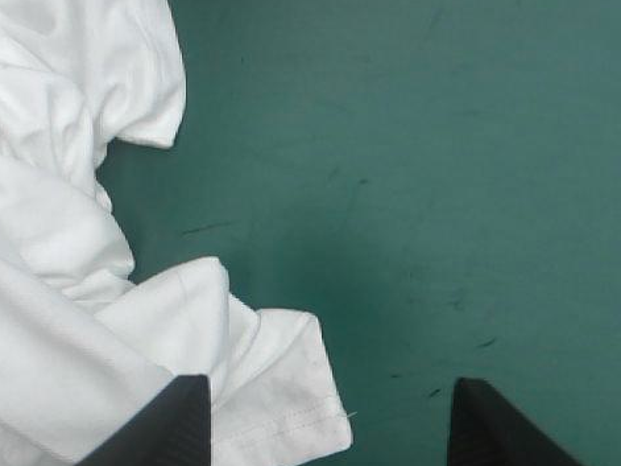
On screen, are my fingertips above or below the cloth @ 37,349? Below
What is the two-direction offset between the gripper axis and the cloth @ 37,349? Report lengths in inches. Left: 3.7 inches / down: 1.2 inches
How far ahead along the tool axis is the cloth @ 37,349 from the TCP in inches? 3.4 inches
